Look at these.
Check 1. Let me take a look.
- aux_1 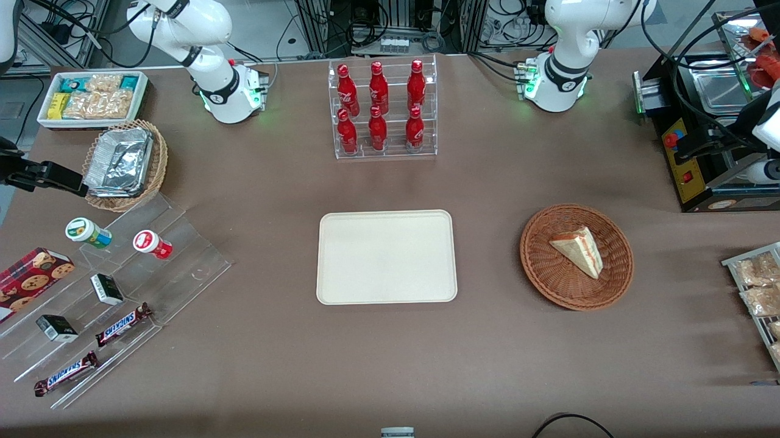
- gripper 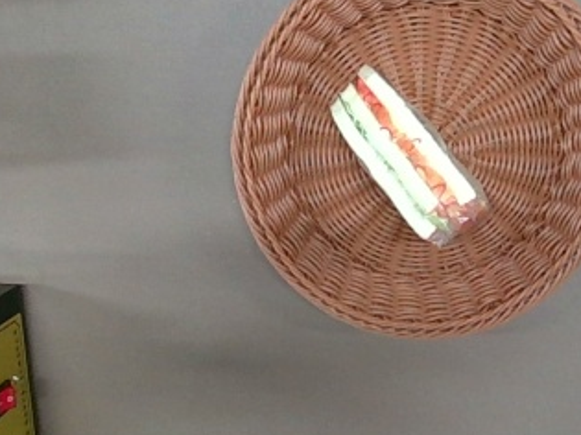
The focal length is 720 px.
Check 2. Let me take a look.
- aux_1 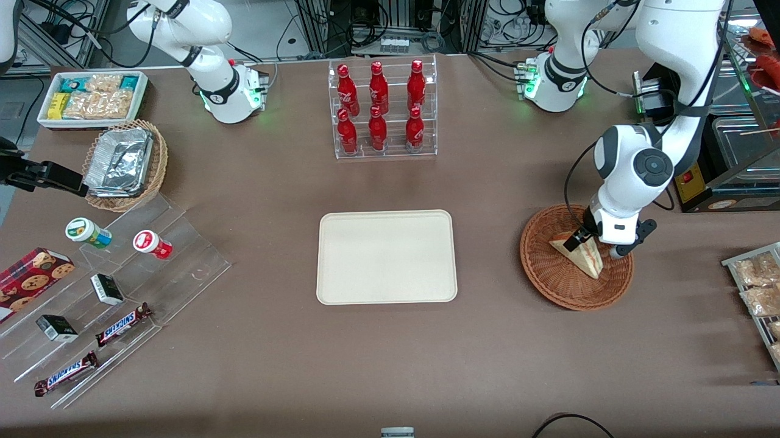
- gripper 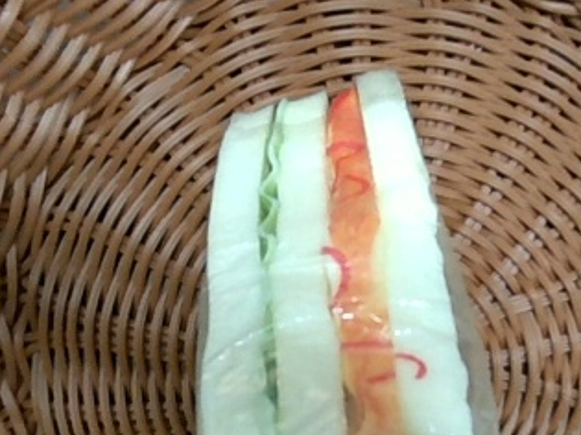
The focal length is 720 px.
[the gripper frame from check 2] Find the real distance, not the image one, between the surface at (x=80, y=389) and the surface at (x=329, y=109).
11 cm
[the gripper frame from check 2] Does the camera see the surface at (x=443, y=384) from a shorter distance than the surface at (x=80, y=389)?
Yes
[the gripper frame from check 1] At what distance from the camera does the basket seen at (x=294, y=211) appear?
59 cm
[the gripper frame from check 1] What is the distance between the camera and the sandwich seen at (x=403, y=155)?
50 cm
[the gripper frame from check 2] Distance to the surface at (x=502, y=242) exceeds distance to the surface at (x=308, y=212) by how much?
5 cm
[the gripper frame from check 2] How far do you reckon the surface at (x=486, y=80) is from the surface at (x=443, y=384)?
11 cm
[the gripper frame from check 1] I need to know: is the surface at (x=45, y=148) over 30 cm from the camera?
Yes
